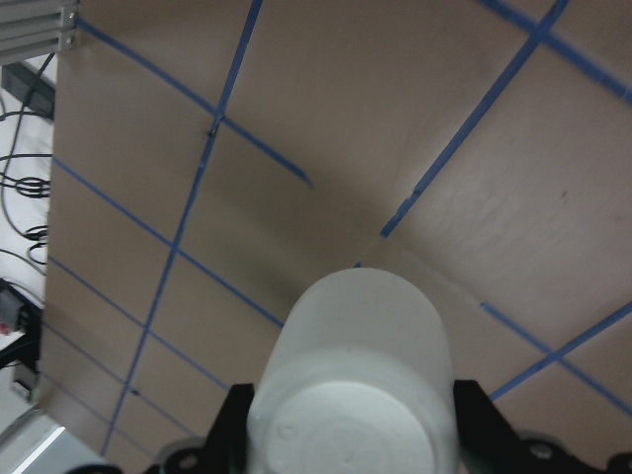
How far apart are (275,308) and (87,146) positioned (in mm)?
306

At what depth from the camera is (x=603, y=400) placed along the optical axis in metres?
0.464

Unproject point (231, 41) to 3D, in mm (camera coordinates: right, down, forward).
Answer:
(-90, -191, 454)

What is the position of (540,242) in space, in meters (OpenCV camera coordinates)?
(0.205, 0.008, 0.427)

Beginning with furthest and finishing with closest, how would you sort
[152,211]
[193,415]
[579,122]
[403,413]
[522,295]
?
[193,415]
[152,211]
[522,295]
[579,122]
[403,413]

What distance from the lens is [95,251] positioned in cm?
62.6

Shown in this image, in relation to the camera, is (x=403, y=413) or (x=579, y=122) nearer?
(x=403, y=413)

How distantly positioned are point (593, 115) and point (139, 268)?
0.540 meters

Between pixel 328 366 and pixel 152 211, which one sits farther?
pixel 152 211

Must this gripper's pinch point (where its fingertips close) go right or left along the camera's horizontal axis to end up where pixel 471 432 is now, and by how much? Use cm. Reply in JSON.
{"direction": "right", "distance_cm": 3.2}

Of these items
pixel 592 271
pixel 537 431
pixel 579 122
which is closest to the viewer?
pixel 579 122

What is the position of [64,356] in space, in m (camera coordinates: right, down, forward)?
(-0.413, 0.198, 0.732)

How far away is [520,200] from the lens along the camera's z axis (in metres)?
0.420

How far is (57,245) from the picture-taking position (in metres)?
0.648

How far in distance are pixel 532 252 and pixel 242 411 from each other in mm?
375

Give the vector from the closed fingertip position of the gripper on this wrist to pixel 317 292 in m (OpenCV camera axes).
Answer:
(-0.012, -0.038, 0.008)

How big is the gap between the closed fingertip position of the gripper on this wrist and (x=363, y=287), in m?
0.041

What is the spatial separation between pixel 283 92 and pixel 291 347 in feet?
1.203

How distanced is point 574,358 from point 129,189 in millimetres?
534

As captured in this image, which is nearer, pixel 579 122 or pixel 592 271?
pixel 579 122

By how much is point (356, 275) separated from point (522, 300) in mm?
341

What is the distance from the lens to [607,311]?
16.94 inches

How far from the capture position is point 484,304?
0.468 m

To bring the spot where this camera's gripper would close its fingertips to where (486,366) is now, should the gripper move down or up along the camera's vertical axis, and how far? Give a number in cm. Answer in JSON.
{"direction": "down", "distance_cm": 8.4}

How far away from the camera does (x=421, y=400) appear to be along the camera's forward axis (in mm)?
117

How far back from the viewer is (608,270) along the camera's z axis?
417 millimetres

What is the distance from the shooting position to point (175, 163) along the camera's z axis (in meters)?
0.528
